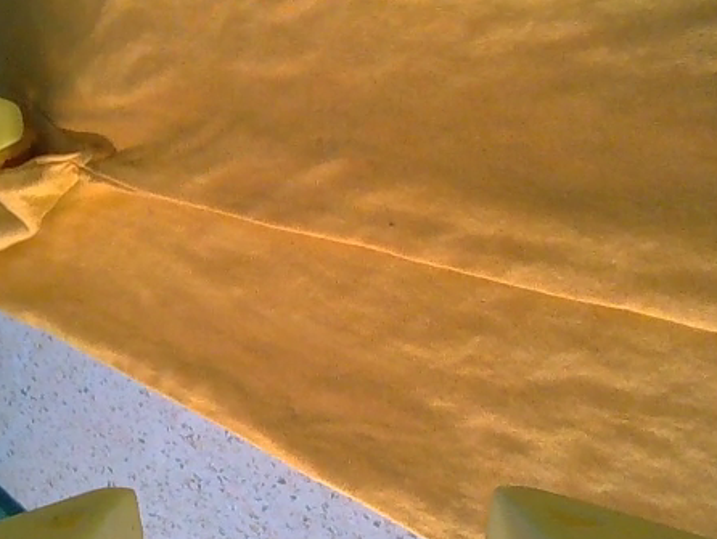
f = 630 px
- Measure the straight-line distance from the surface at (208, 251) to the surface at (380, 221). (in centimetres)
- ~8.2 cm
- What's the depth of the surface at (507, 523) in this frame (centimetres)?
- Somewhere near 8.5 cm.
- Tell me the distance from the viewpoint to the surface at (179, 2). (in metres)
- 0.232 m from the camera.
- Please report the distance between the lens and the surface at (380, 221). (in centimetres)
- It's 20.4 cm away.
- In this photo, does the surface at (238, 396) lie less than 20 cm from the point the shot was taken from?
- No
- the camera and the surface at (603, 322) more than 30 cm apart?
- No
